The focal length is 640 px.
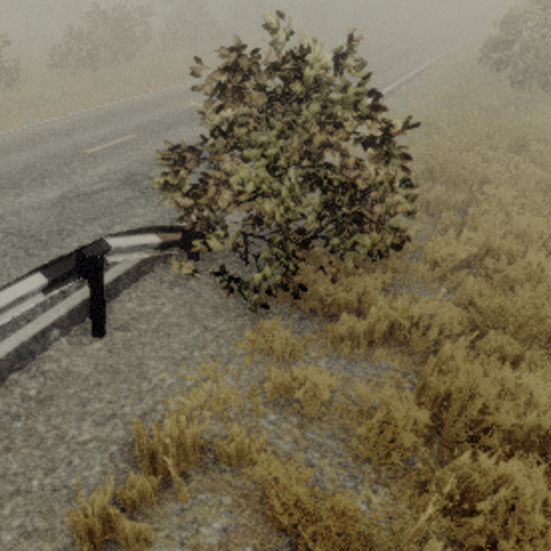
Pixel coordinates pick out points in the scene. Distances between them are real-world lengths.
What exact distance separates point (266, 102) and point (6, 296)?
294 centimetres

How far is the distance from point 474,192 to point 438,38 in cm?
3457

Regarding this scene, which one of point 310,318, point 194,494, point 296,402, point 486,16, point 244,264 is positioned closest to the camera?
point 194,494

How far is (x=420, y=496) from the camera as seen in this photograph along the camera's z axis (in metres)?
4.56

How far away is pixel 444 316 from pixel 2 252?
5145 mm

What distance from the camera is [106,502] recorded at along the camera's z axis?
3.81 m

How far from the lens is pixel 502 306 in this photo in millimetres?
6980

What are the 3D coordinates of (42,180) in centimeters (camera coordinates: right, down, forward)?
(-396, -162, 1038)

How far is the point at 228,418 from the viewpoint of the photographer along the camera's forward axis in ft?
16.8

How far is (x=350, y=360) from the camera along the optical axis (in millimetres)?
5980

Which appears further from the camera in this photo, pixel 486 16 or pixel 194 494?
pixel 486 16

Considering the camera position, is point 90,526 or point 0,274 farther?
point 0,274

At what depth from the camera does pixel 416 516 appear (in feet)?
14.4

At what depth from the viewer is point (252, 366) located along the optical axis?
5.83 metres

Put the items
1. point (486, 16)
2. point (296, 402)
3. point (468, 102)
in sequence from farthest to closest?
point (486, 16)
point (468, 102)
point (296, 402)

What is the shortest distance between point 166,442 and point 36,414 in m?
1.49

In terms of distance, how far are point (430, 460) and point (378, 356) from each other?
129 centimetres

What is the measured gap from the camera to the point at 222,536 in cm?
404

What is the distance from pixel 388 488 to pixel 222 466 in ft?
3.77

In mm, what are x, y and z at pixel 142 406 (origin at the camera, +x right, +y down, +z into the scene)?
(-1111, 1062, 5217)

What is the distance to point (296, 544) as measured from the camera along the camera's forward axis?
3.68 m

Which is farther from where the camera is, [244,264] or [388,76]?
[388,76]
